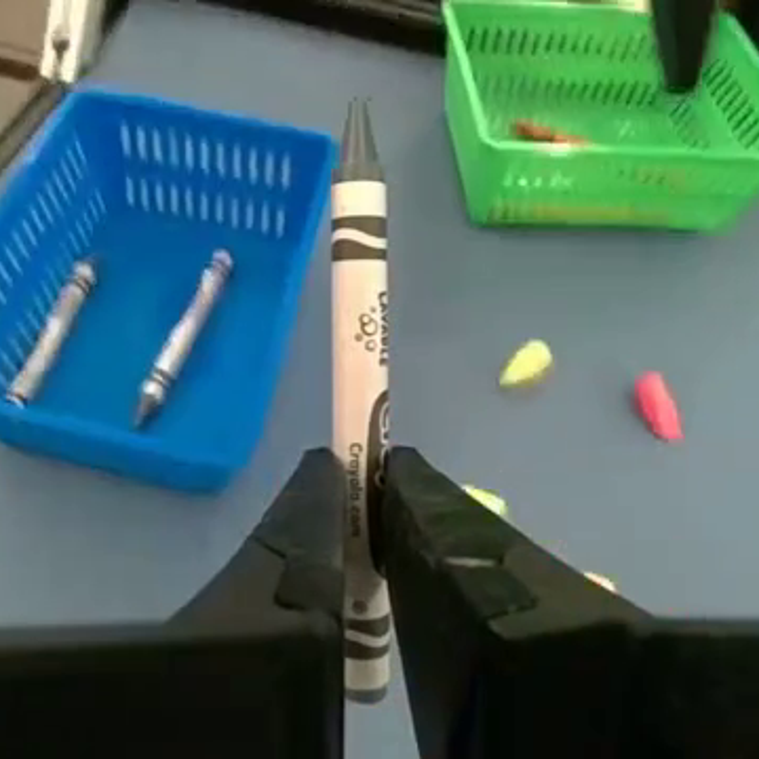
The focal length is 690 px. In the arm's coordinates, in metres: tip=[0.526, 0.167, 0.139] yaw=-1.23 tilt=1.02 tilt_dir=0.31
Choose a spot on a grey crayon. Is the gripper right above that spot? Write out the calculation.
Grey crayon: pixel (357, 348)
Where the gripper would land: (311, 697)
Error right in the image ≈ -0.004 m
Error up in the image ≈ 0.014 m
Image right, in the arm's axes = (cos(yaw), sin(yaw)) = (cos(-1.23), sin(-1.23)) = (0.334, -0.942)
Image up, in the arm's axes = (-sin(yaw), cos(yaw)) = (0.942, 0.334)
Move = error right × image right + error up × image up = -0.004 × (0.334, -0.942) + 0.014 × (0.942, 0.334) = (0.012, 0.008) m
Target = tip + move = (0.526, 0.167) + (0.012, 0.008) = (0.538, 0.175) m
Length of the move = √(0.012² + 0.008²) = 0.014 m
Lined up (within 0.02 m)? 0.014 < 0.02, so yes
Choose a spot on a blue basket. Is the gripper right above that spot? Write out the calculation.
Blue basket: pixel (108, 285)
Where the gripper would land: (311, 697)
Error right in the image ≈ -0.088 m
Error up in the image ≈ 0.159 m
Image right, in the arm's axes = (cos(yaw), sin(yaw)) = (cos(-1.23), sin(-1.23)) = (0.334, -0.942)
Image up, in the arm's axes = (-sin(yaw), cos(yaw)) = (0.942, 0.334)
Move = error right × image right + error up × image up = -0.088 × (0.334, -0.942) + 0.159 × (0.942, 0.334) = (0.120, 0.136) m
Target = tip + move = (0.526, 0.167) + (0.120, 0.136) = (0.646, 0.303) m
Length of the move = √(0.120² + 0.136²) = 0.181 m
Lined up (within 0.02 m)? 0.181 ≥ 0.02, so no
